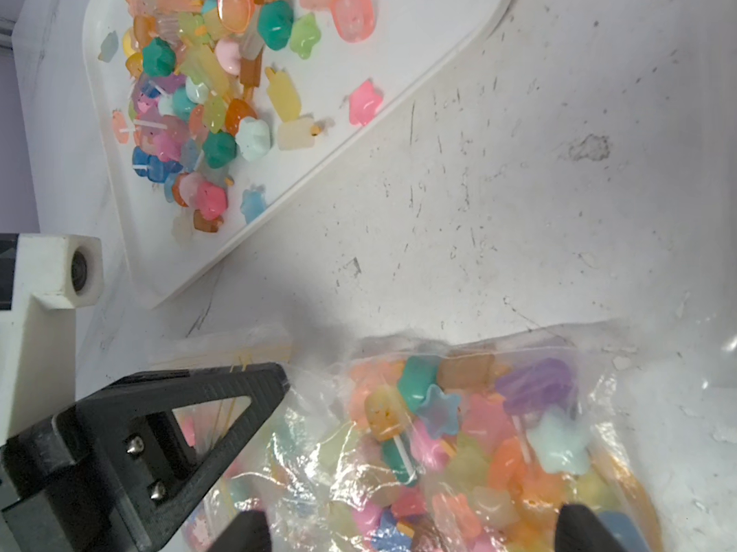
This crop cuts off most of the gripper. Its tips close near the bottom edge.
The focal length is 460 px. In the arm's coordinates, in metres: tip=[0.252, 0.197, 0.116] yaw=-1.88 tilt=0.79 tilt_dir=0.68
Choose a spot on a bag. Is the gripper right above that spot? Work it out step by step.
Bag: pixel (470, 439)
Spot straight below the gripper: (586, 402)
Error right in the picture ≈ -0.043 m
Error up in the picture ≈ -0.020 m
Picture right, in the arm's axes = (cos(yaw), sin(yaw)) = (cos(-1.88), sin(-1.88)) = (-0.304, -0.953)
Picture up, in the arm's axes = (-sin(yaw), cos(yaw)) = (0.953, -0.304)
Move = error right × picture right + error up × picture up = -0.043 × (-0.304, -0.953) + (-0.020) × (0.953, -0.304) = (-0.006, 0.047) m
Goal = tip + move = (0.252, 0.197) + (-0.006, 0.047) = (0.246, 0.244) m
Distance to move = √((-0.006)² + 0.047²) = 0.047 m
Lined up (within 0.02 m)? 0.047 ≥ 0.02, so no
